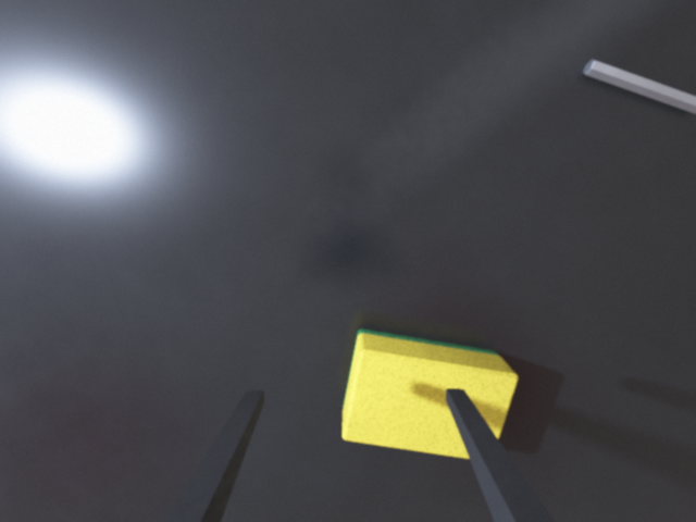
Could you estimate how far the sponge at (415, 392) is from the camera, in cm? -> Estimated at 20.8 centimeters.
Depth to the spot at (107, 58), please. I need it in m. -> I'd say 0.196 meters.
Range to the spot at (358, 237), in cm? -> Maybe 21.9 centimeters.
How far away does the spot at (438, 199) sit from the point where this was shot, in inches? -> 8.4 inches.
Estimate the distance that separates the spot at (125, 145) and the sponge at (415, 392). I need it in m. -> Roughly 0.232 meters.
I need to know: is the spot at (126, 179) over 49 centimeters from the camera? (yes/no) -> no
